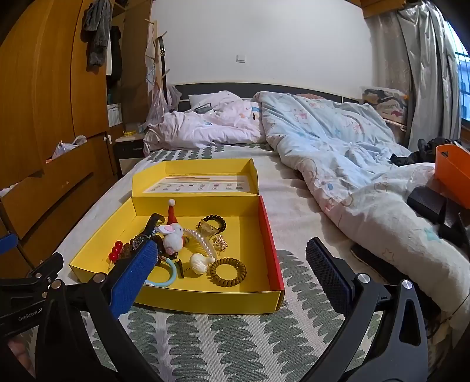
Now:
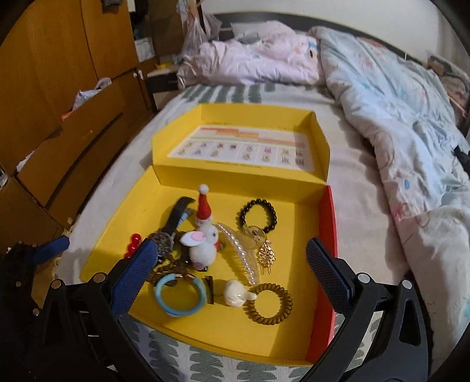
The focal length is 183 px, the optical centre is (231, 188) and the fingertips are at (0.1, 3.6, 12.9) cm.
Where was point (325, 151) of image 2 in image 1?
[256, 177]
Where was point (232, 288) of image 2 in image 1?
[197, 256]
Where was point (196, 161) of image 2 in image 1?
[165, 193]
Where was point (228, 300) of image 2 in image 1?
[194, 264]
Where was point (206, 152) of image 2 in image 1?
[171, 189]
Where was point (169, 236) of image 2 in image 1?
[147, 236]
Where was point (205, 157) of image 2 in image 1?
[171, 191]
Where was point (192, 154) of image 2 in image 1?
[161, 190]
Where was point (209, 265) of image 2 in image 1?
[178, 251]
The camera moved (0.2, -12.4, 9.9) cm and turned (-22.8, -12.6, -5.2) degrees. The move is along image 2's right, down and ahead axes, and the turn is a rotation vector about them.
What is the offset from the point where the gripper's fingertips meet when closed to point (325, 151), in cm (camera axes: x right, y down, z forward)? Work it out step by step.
In image 1: (256, 177)
Lens distortion: significant, but it mostly cancels in the depth
With the camera's turn undone = (256, 177) rotated by (22.8, 12.6, 5.2) degrees = (310, 99)
Parallax in y = 99 − 151 = -52 px
Pixels from centre = 99 − 188 = -89 px
Depth = (focal length × move down − pixels from centre × move ahead) / parallax = (183 × (-12.4) − (-89) × 9.9) / (-52) = (-2269.2 − (-881.1)) / (-52) = -1388.1 / (-52) = 26.7 cm
Right of the camera ≈ 15.4 cm
Down from the camera ≈ -6.1 cm
Offset = (right, down, depth) − fingertips = (15.4, -6.1, 26.7) − (0.1, 3.6, 12.9) = (15.3, -9.7, 13.8) cm
Would the fingertips close on that exact spot? no
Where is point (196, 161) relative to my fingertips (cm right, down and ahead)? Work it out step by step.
In image 1: (165, 193)
Lens distortion: small
With the camera's turn undone = (165, 193) rotated by (22.8, 12.6, 5.2) degrees = (208, 114)
Parallax in y = 114 − 161 = -47 px
Pixels from centre = 114 − 188 = -74 px
Depth = (focal length × move down − pixels from centre × move ahead) / parallax = (183 × (-12.4) − (-74) × 9.9) / (-47) = (-2269.2 − (-732.6)) / (-47) = -1536.6 / (-47) = 32.7 cm
Right of the camera = (x − centre x) × depth / focal length = (196 − 231) × 32.7 / 183 = -6.3 cm
Down from the camera = (y − centre y) × depth / focal length = (161 − 188) × 32.7 / 183 = -4.8 cm
Offset = (right, down, depth) − fingertips = (-6.3, -4.8, 32.7) − (0.1, 3.6, 12.9) = (-6.4, -8.4, 19.8) cm
Would the fingertips close on that exact spot? no
